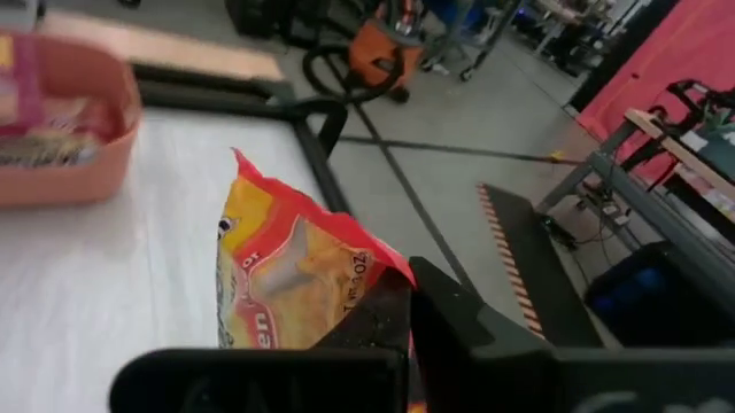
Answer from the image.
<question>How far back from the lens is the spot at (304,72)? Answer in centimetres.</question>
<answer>Approximately 241.1 centimetres</answer>
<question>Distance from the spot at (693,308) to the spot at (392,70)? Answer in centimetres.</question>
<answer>Approximately 203.7 centimetres</answer>
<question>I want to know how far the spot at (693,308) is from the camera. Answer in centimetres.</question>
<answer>Approximately 162.8 centimetres</answer>
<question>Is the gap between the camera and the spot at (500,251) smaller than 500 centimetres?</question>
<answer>Yes</answer>
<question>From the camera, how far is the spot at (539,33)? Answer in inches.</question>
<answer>Approximately 234.2 inches</answer>
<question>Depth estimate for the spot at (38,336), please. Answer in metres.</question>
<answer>Approximately 0.239 metres</answer>
